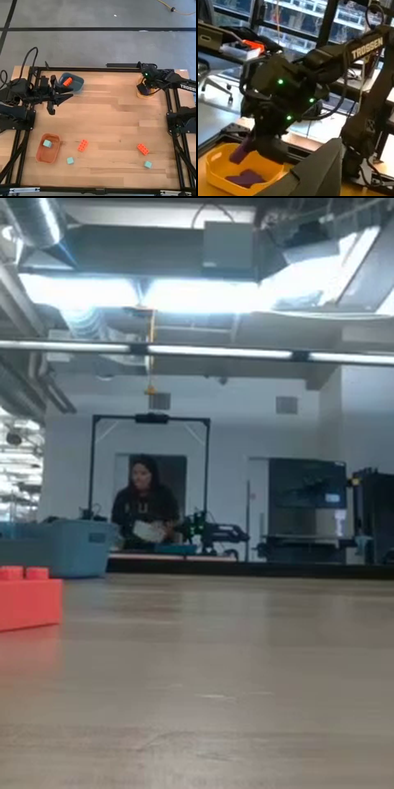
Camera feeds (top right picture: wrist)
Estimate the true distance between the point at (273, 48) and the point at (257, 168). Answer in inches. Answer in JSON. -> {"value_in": 80.1}
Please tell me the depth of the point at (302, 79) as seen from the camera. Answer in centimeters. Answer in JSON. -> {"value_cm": 52.9}
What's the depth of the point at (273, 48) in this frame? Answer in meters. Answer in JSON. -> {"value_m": 2.609}
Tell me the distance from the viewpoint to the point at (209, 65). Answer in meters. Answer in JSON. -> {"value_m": 3.259}
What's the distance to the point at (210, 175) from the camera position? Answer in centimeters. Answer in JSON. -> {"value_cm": 62.0}
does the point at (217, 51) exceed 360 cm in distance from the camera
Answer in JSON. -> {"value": false}
